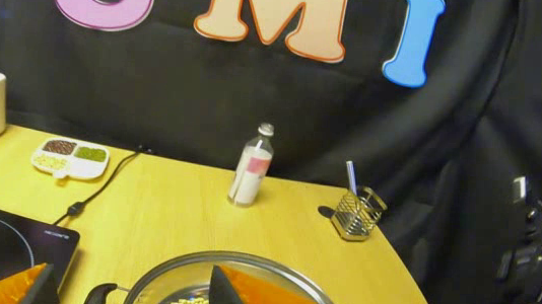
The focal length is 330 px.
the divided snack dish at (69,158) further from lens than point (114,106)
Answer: no
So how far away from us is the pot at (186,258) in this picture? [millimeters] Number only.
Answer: 375
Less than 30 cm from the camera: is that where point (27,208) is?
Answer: no
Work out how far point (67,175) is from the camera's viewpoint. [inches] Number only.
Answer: 20.7
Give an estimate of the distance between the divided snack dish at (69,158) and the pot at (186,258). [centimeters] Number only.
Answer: 38.8
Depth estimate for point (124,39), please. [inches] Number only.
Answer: 25.0
